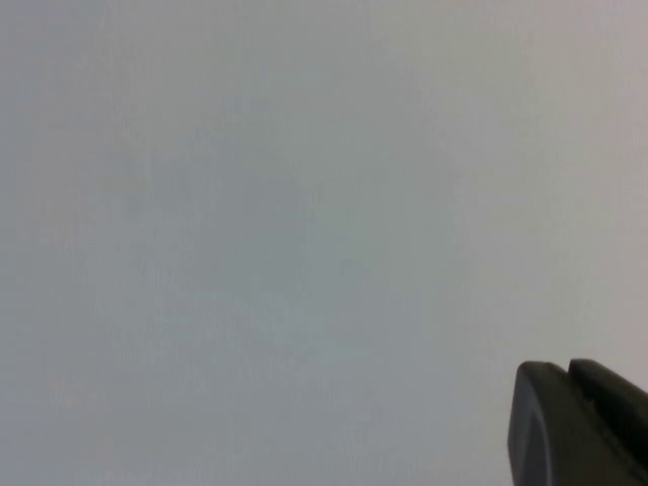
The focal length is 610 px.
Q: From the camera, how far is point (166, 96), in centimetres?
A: Maybe 31.2 cm.
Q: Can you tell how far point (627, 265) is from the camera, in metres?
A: About 0.328 m from the camera.
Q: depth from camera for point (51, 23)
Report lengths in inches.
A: The depth is 12.2 in.
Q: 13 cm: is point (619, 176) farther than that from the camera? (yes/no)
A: yes
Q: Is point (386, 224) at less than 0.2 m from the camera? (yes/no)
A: no
